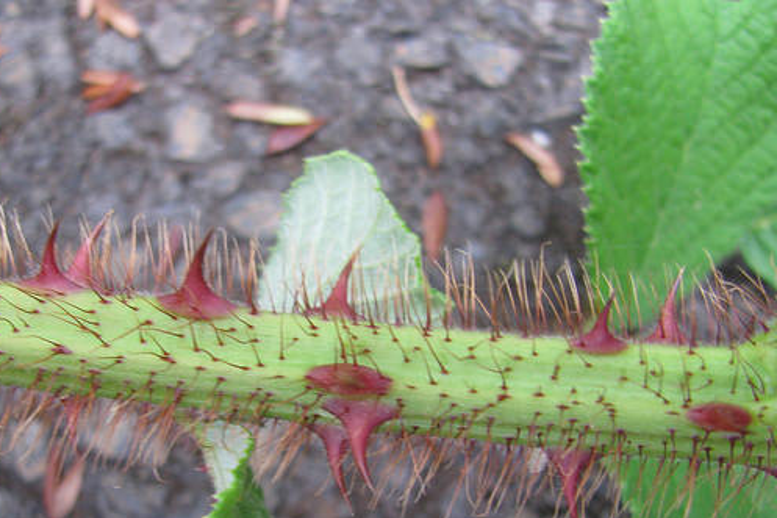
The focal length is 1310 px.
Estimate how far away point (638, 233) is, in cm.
13.8
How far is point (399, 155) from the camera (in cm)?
17.4
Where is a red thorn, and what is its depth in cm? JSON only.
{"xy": [360, 426], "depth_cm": 11.2}
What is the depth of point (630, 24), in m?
0.13
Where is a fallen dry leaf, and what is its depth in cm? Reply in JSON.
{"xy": [419, 119], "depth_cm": 17.6}
